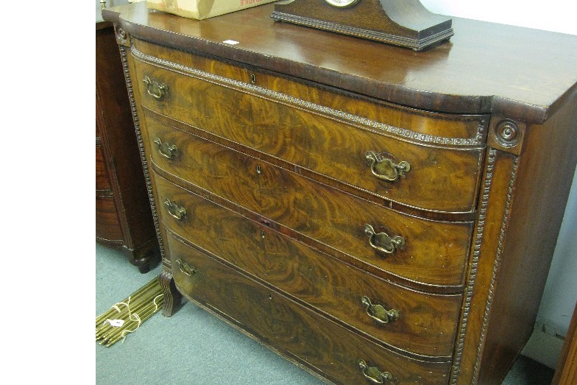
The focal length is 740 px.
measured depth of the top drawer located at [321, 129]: 162 cm
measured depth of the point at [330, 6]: 174 cm
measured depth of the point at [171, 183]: 211 cm
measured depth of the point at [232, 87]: 174 cm
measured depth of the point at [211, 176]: 196 cm
